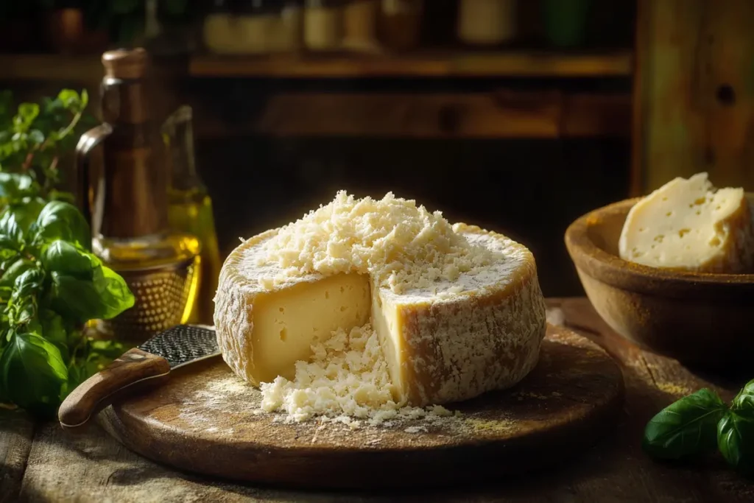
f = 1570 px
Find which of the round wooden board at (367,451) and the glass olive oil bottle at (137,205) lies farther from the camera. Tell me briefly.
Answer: The glass olive oil bottle is further.
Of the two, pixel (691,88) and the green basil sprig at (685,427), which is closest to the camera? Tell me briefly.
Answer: The nearer one is the green basil sprig at (685,427).
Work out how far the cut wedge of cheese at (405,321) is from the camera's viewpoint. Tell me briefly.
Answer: That's 942 mm.
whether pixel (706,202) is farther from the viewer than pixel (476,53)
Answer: No.
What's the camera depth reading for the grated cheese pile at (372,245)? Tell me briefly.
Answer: About 993 mm from the camera.
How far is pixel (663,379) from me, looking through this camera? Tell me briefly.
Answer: Depth: 1055 mm.
